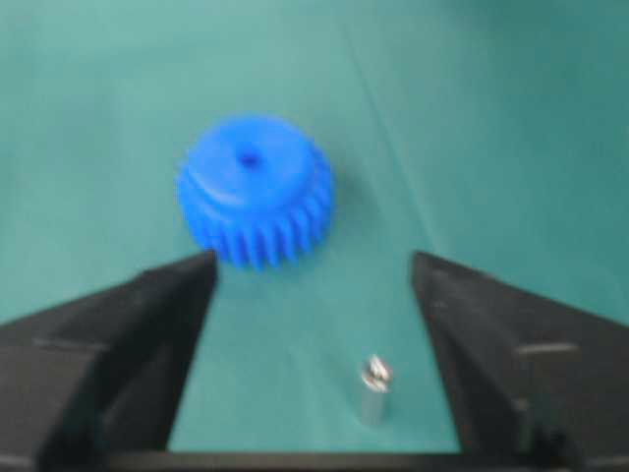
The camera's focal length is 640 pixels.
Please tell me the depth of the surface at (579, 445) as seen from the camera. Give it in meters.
That's 0.082 meters.
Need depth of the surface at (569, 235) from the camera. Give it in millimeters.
I'd estimate 334 millimeters.
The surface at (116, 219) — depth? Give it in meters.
0.352 meters.
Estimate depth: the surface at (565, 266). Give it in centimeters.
Looks like 32.3 centimeters.
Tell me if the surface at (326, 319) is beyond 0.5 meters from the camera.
no
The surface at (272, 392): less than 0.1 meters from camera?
no
